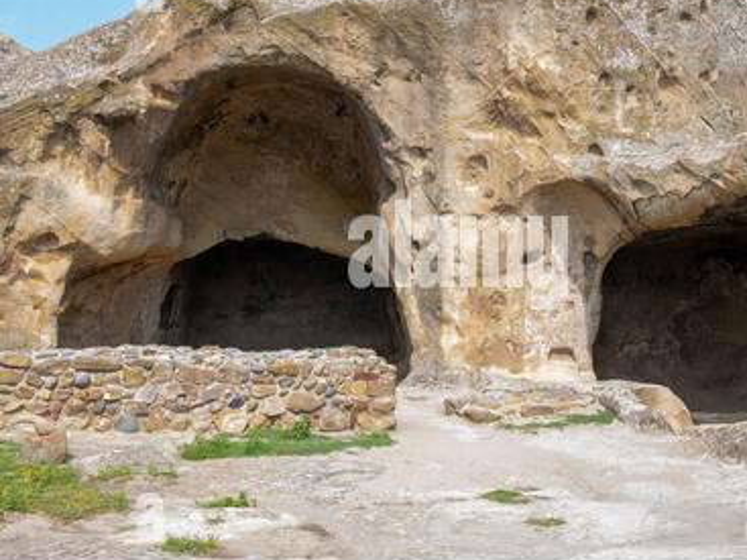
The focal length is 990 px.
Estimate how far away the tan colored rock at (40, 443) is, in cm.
705.5
